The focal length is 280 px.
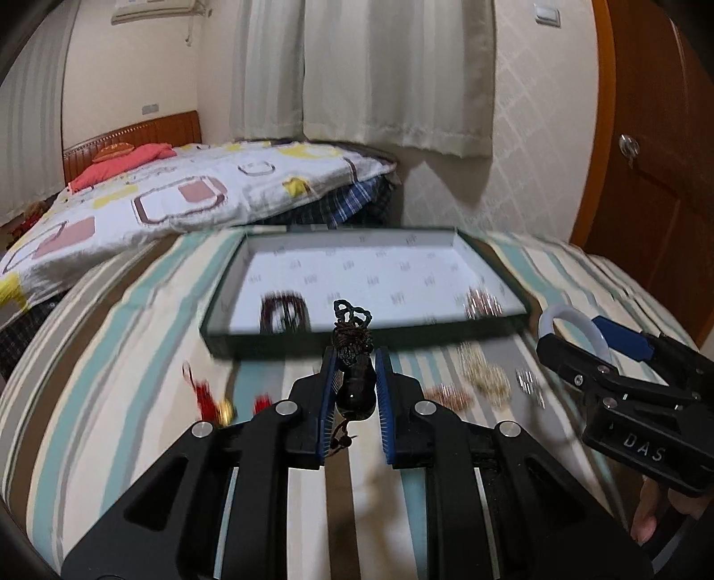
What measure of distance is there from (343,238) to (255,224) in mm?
386

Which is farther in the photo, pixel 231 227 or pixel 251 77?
pixel 251 77

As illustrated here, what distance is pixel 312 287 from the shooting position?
0.328 m

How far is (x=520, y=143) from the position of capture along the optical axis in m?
0.695

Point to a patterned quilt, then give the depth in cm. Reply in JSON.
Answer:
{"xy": [179, 196], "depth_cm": 58.8}

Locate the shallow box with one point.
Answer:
(223, 330)

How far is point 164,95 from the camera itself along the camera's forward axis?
1.589 meters

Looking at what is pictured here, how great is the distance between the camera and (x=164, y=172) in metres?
0.846

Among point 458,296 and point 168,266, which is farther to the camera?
point 168,266

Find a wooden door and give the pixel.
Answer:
(661, 156)

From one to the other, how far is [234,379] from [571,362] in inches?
9.48

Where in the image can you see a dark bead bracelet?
[284,312]

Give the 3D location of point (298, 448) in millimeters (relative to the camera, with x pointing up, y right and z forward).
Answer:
(-42, -15, 62)

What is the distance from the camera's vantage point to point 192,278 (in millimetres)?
332

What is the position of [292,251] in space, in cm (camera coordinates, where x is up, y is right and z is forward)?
(5.4, -9.6, 39.9)

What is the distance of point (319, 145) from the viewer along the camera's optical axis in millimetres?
1085

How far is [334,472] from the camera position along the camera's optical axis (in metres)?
0.153

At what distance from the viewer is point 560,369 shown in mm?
109

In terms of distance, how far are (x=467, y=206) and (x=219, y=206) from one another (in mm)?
823

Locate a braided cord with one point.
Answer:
[353, 357]

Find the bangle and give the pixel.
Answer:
[576, 319]

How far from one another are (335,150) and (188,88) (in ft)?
7.073

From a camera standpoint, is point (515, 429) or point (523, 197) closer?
point (515, 429)
